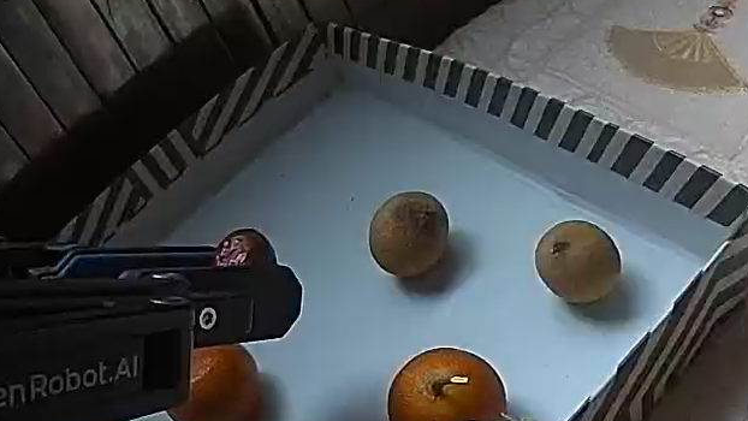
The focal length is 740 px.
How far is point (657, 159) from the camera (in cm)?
20.7
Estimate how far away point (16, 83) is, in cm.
26.7
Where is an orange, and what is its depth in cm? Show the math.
Location: (445, 390)
Endpoints: (388, 414), (496, 373)
Size in pixels = √((496 − 388)² + (414 − 373)²) = 116 px
Actual size ≈ 3.0 cm
Distance from the camera = focal length × actual size / size in pixels = 740 × 3.0 / 116 = 19.1 cm
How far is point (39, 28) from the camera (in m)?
0.261
